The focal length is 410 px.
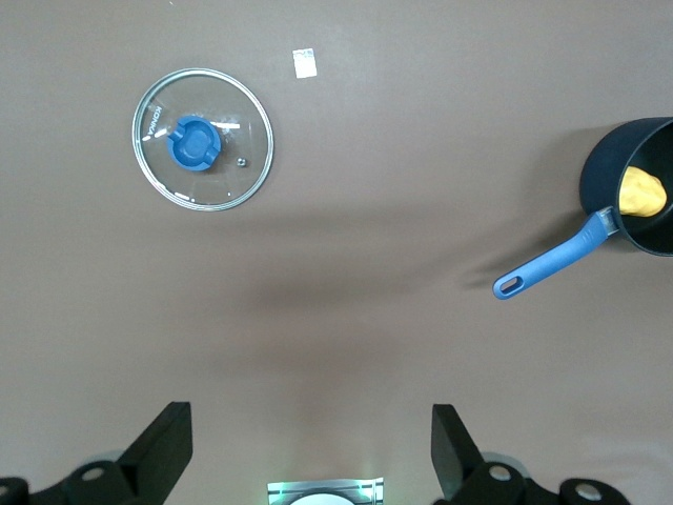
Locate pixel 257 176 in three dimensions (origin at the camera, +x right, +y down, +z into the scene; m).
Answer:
(-0.107, -0.104, 0.525)

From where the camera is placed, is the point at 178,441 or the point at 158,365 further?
the point at 158,365

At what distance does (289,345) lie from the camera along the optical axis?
0.604 meters

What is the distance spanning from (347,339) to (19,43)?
54.4cm

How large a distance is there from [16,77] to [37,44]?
47mm

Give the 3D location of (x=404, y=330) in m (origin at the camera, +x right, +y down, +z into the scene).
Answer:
(0.096, 0.109, 0.604)

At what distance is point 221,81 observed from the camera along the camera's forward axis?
488 mm

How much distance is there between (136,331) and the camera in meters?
0.586

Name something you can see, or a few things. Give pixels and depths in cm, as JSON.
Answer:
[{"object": "pot", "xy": [636, 226], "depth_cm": 53.1}, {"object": "small white tag", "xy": [304, 63], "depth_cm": 48.5}]

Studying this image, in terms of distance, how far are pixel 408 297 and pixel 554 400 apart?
1.000 feet

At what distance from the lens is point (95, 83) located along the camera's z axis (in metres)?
0.481

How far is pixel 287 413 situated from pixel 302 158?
0.394m

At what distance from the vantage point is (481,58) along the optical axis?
491 millimetres

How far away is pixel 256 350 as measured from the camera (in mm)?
604

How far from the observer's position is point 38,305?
567 millimetres

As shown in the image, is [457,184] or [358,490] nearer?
[457,184]

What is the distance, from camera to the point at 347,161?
52.4cm

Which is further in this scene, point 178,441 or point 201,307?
point 201,307
